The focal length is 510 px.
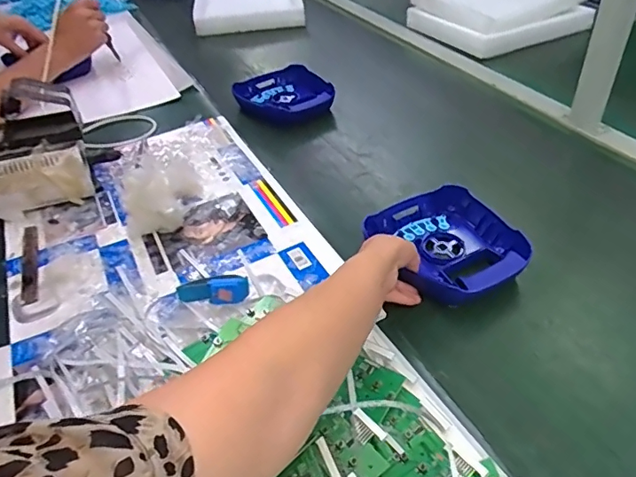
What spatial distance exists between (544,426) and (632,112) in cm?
114.9

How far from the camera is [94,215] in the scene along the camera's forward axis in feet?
2.54

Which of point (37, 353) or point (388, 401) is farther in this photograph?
point (37, 353)

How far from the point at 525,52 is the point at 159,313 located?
1019 millimetres

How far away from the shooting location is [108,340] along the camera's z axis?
0.56 metres

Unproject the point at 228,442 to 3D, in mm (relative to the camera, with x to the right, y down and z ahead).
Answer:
(-45, 103, 258)

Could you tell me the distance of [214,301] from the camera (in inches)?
22.55

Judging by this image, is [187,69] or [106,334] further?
[187,69]

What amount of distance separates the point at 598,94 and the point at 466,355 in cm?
54.3

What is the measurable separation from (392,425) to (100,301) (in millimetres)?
378

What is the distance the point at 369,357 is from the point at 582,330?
21.79 inches

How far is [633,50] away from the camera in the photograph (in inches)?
49.66

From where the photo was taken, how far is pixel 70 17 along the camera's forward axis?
1.07 meters

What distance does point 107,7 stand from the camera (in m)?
1.54

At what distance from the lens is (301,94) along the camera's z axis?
1040mm

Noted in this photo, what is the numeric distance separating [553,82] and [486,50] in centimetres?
22.6

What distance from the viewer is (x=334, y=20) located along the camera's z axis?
137.6 cm

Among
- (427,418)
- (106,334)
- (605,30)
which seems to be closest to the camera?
(427,418)

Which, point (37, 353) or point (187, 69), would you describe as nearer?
point (37, 353)

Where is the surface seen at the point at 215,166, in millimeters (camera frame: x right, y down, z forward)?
(-167, -118, 837)

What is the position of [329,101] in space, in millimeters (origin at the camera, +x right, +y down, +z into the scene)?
(22, -259, 957)

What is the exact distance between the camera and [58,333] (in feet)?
1.92

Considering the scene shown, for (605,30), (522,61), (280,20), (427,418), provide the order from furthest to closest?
(280,20) → (522,61) → (605,30) → (427,418)
